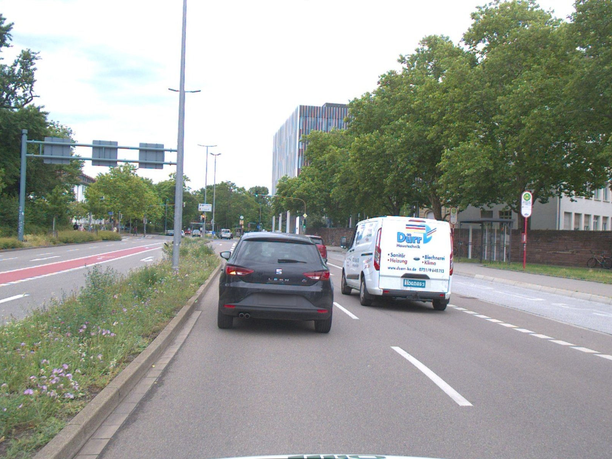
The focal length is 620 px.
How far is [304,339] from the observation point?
28.3 feet

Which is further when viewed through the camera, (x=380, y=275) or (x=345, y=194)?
(x=345, y=194)

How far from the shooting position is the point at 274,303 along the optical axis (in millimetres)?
8286

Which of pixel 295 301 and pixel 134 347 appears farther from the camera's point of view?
pixel 295 301

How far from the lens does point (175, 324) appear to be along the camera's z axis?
344 inches

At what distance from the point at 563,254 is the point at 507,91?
36.0ft

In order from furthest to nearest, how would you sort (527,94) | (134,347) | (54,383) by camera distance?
(527,94), (134,347), (54,383)

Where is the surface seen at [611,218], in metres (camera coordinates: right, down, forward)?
(33.27, -1.17, 67.25)

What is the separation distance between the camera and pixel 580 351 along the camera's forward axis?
29.5ft

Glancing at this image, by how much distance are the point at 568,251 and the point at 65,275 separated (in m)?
32.8

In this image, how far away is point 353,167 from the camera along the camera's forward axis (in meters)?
50.5

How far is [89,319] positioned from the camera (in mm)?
7207

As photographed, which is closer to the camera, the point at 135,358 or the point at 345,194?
the point at 135,358

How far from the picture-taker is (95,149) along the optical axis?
146 feet

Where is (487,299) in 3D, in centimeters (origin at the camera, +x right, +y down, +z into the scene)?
(522, 191, 1779)

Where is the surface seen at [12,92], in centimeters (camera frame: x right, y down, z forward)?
(-2602, -1155, 5466)

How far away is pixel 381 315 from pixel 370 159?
1511 inches

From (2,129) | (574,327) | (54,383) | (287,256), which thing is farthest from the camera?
(2,129)

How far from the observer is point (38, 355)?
222 inches

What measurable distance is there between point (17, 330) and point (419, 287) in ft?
26.1

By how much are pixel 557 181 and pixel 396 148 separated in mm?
12482

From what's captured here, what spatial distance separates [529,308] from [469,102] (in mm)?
27724

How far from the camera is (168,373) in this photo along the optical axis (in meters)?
6.47
